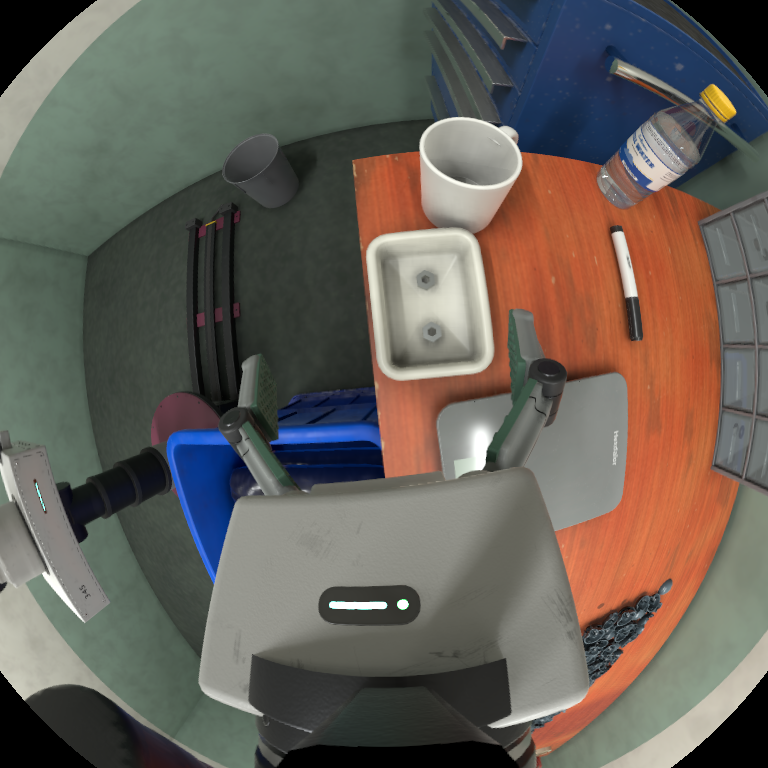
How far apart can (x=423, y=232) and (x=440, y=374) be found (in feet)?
0.406

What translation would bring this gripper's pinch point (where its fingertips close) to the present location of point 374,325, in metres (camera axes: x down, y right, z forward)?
(-0.029, -0.008, 0.081)

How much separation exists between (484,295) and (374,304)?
0.093 metres

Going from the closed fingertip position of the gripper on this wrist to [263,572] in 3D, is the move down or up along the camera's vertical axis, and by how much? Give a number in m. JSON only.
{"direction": "down", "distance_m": 0.061}

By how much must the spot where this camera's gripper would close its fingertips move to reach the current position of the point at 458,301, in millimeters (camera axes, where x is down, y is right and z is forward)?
(-58, 71, 104)

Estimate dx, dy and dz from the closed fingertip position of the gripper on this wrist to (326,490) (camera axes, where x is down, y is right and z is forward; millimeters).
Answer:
(47, -15, -88)

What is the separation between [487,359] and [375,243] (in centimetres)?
13.7

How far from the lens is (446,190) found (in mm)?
180

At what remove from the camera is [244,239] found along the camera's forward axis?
1.043 metres

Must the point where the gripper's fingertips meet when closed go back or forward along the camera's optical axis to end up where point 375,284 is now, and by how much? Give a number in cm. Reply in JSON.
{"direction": "forward", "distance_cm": 7.6}

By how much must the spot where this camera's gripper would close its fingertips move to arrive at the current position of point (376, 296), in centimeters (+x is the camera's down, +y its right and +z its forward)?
(-5.3, -0.7, 7.7)

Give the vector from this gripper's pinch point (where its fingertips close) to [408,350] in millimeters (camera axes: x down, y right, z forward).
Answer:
(-11, 23, 114)

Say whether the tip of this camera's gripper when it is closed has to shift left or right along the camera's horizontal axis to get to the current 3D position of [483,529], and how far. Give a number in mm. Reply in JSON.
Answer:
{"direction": "right", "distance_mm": 19}

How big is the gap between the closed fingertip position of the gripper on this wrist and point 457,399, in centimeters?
14.2

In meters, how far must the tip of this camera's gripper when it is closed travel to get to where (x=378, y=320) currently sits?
0.085

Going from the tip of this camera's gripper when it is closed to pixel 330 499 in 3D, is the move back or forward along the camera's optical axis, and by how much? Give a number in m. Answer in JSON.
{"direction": "back", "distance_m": 0.095}

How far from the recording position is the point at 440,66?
39.4 centimetres

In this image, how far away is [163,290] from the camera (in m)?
1.113

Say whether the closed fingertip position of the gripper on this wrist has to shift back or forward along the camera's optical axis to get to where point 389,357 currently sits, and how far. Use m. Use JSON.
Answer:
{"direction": "forward", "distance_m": 0.092}

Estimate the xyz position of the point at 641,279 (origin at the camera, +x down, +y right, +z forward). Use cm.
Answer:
(-12.7, 31.2, 23.5)
